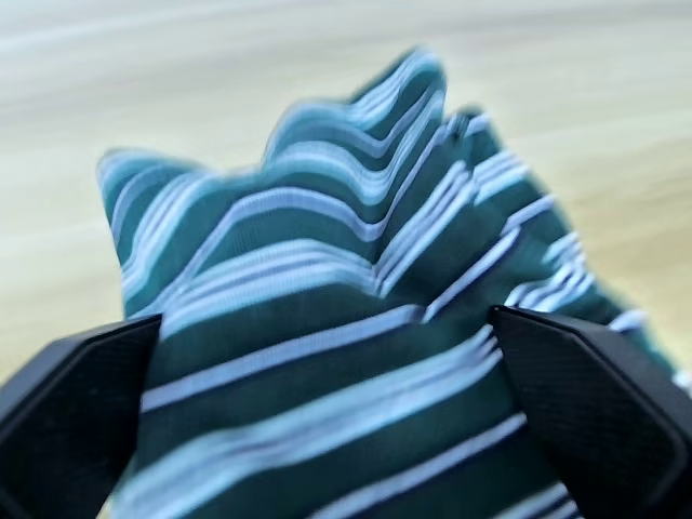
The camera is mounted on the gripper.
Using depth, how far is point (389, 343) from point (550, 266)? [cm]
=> 6.1 centimetres
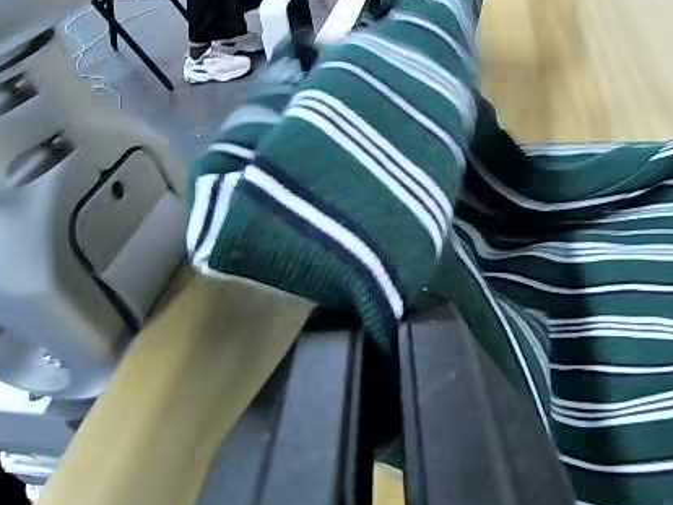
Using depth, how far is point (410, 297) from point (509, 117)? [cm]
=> 24.2 centimetres
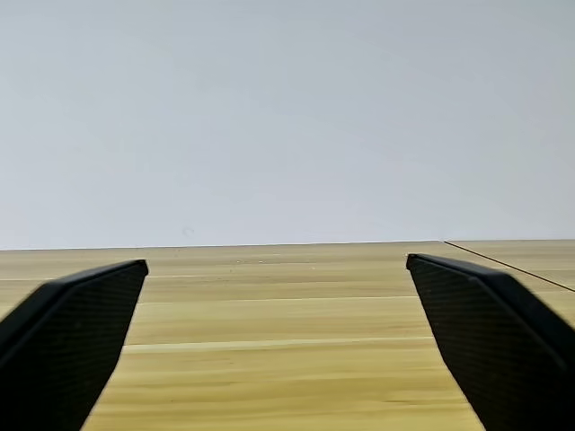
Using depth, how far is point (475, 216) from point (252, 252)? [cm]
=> 53.8 centimetres
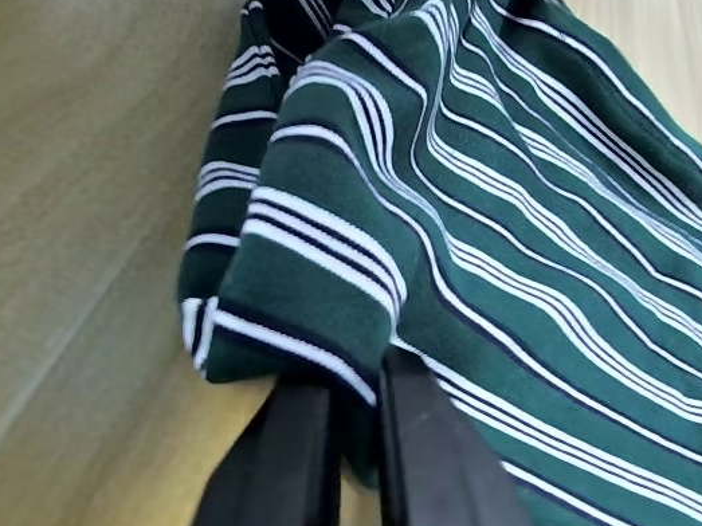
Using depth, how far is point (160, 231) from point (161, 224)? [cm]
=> 0.2 centimetres
